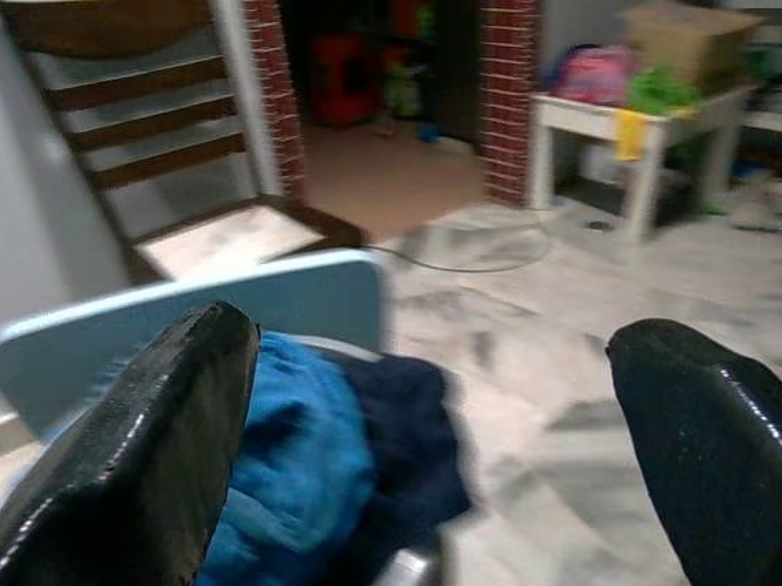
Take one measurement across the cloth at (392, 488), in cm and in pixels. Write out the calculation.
Real size ≈ 16.5 cm
Endpoints: (371, 583), (422, 360)
Size in pixels = √((422 − 371)² + (583 − 360)²) = 229 px
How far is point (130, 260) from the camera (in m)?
1.058
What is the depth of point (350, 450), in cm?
38.6
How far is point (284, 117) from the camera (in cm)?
133.3
